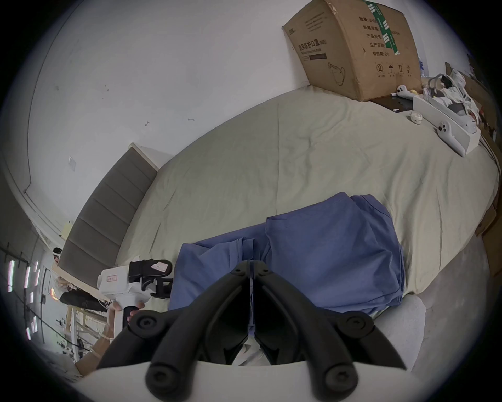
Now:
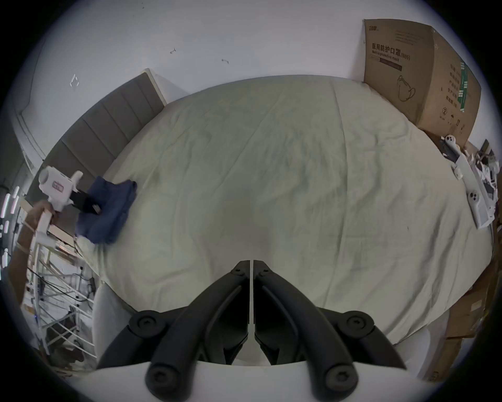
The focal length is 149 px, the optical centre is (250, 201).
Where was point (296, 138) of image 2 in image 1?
[243, 173]
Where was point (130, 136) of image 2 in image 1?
[136, 204]
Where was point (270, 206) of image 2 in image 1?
[226, 231]
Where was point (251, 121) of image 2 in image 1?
[214, 171]
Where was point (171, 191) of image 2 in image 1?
[172, 239]
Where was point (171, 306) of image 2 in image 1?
hidden
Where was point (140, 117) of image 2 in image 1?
[140, 187]
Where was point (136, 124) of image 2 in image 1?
[138, 193]
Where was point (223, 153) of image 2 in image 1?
[199, 203]
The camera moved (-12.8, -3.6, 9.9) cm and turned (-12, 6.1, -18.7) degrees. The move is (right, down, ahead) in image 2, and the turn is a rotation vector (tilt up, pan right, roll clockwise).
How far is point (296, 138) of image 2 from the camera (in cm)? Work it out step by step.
In image 1: (243, 173)
Lens distortion: too large to triangulate
Depth ≈ 30.8 cm
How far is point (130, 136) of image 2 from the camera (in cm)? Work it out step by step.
In image 1: (136, 204)
Lens distortion: too large to triangulate
Depth ≈ 66.2 cm
